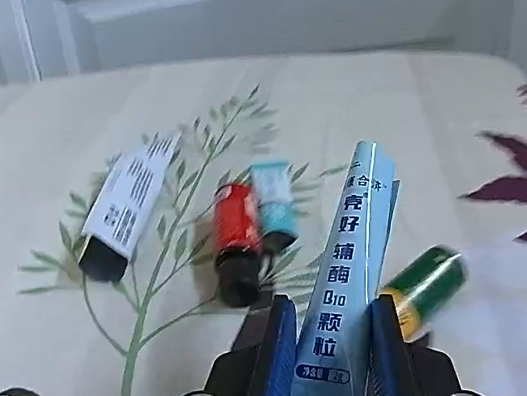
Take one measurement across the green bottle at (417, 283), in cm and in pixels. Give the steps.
Real size ≈ 2.4 cm
Edge pixels: (403, 269), (442, 308)
Size in pixels = √((442 - 403)² + (308 - 269)²) = 55 px
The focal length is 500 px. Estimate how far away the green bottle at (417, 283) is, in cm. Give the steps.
Depth = focal length · real size / size in pixels = 500 · 2.4 / 55 = 21.8 cm
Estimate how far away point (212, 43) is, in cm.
70.7
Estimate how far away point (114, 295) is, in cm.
22.8
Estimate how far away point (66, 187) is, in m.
0.307
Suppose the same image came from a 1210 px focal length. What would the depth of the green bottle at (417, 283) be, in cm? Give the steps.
Depth = focal length · real size / size in pixels = 1210 · 2.4 / 55 = 52.8 cm
